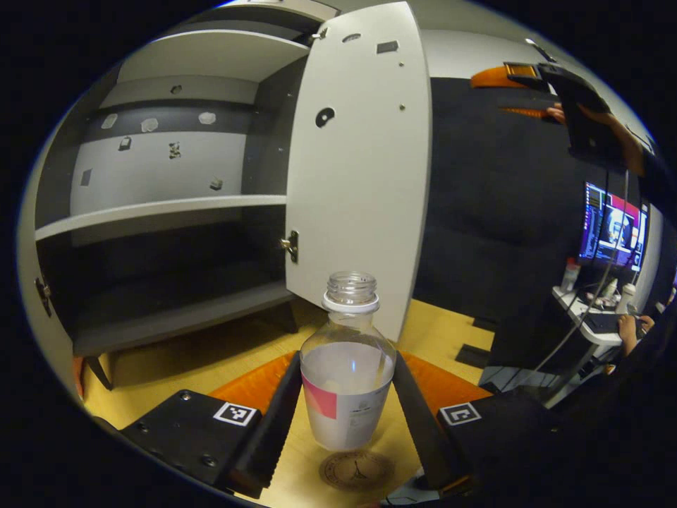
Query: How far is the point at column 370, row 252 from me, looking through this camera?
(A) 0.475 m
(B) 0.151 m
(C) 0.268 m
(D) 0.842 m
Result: (C)
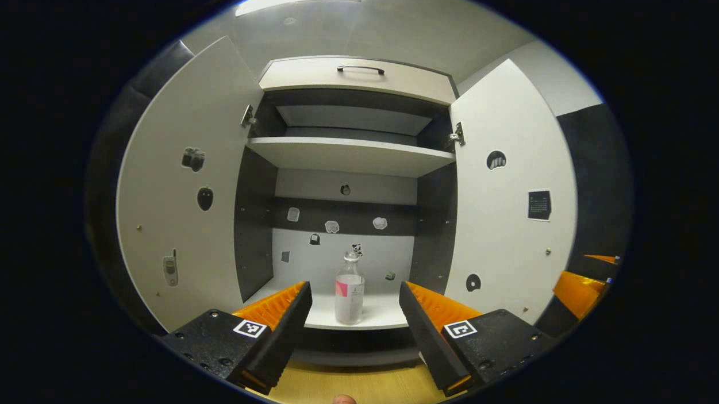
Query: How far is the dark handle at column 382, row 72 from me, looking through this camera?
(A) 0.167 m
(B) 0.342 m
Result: (B)
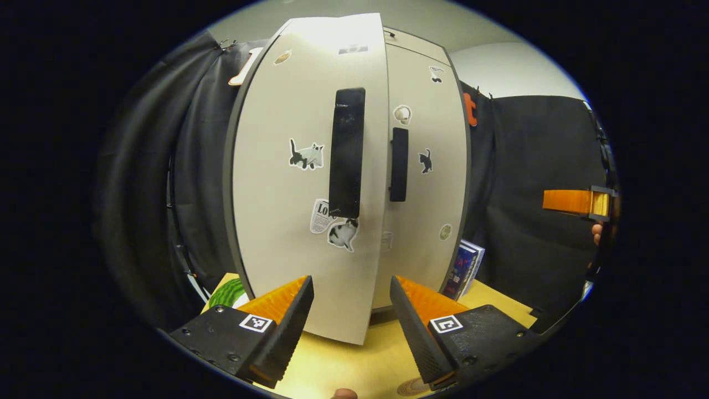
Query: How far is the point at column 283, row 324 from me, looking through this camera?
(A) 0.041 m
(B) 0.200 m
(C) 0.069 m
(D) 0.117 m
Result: (C)
